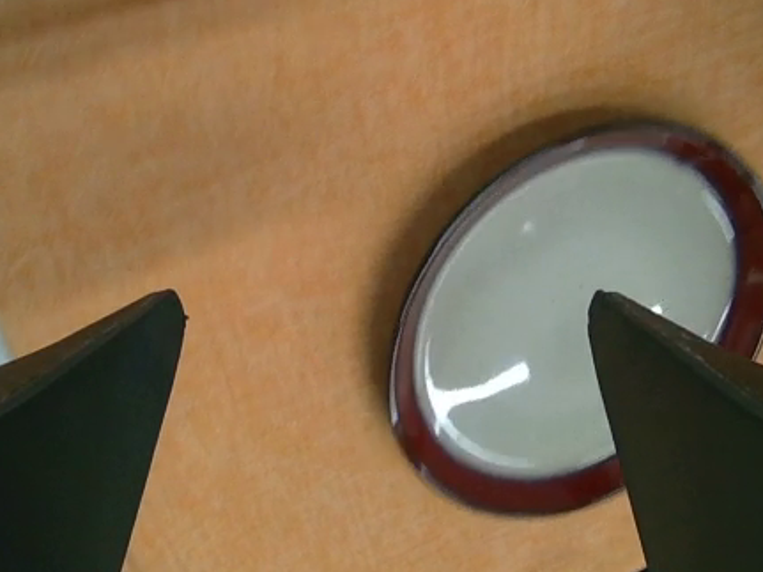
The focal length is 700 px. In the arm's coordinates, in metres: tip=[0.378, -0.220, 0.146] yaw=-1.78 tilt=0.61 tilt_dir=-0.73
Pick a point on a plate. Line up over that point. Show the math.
Plate: pixel (647, 213)
Going straight down, the gripper lands at: (279, 161)
Gap right in the image ≈ 0.166 m
Gap up in the image ≈ -0.039 m
Image right, in the arm's axes = (cos(yaw), sin(yaw)) = (cos(-1.78), sin(-1.78)) = (-0.208, -0.978)
Image up, in the arm's axes = (-sin(yaw), cos(yaw)) = (0.978, -0.208)
Move = gap right × image right + gap up × image up = 0.166 × (-0.208, -0.978) + (-0.039) × (0.978, -0.208) = (-0.073, -0.154) m
New position = tip + move = (0.378, -0.220) + (-0.073, -0.154) = (0.305, -0.374) m
Length of the move = √((-0.073)² + (-0.154)²) = 0.170 m
Lined up already (within 0.02 m)? 0.170 ≥ 0.02, so no
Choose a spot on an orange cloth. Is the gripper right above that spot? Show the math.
Orange cloth: pixel (257, 142)
Going straight down, the gripper lands at: (279, 161)
Gap right in the image ≈ -0.008 m
Gap up in the image ≈ 0.008 m
Image right, in the arm's axes = (cos(yaw), sin(yaw)) = (cos(-1.78), sin(-1.78)) = (-0.208, -0.978)
Image up, in the arm's axes = (-sin(yaw), cos(yaw)) = (0.978, -0.208)
Move = gap right × image right + gap up × image up = -0.008 × (-0.208, -0.978) + 0.008 × (0.978, -0.208) = (0.009, 0.006) m
New position = tip + move = (0.378, -0.220) + (0.009, 0.006) = (0.387, -0.214) m
Length of the move = √(0.009² + 0.006²) = 0.011 m
Lined up (within 0.02 m)? 0.011 < 0.02, so yes
